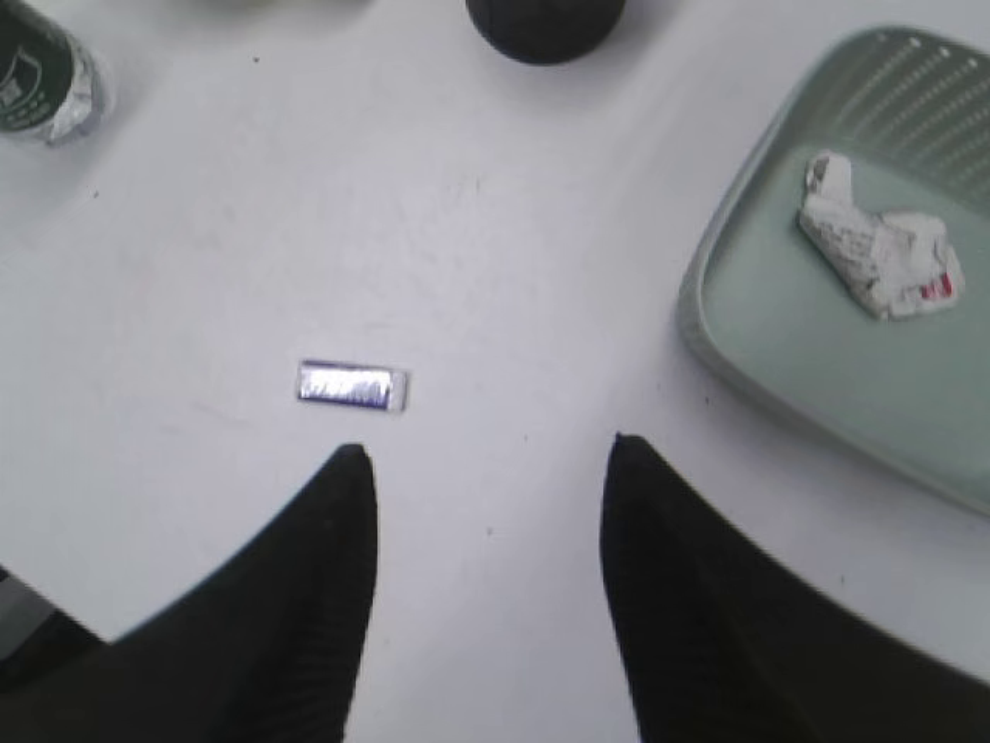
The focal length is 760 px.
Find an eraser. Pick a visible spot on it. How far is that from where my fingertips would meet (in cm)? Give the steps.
Where the fingertips would meet: pixel (491, 503), depth ≈ 12.1 cm
Eraser: pixel (355, 386), depth ≈ 36.3 cm
Forward = object depth - fingertip depth = 36.3 - 12.1 = 24.2 cm
Right of the fingertips ≈ -6.7 cm
Down from the fingertips ≈ -0.5 cm
Straight-line distance = √(forward² + right² + down²) = √(24.2² + (-6.7)² + (-0.5)²) = 25.1 cm
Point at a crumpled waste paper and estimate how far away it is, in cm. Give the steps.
Position in the image: (876, 242)
Edge pixels: (801, 198), (957, 299)
Span in pixels = √((957 - 801)² + (299 - 198)²) = 186 px
Physical span ≈ 8.8 cm
Distance from the camera = focal length × physical span / span in pixels = 760 × 8.8 / 186 = 36.0 cm
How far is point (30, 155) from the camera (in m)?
0.367
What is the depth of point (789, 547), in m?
0.360
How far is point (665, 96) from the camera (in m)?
0.362
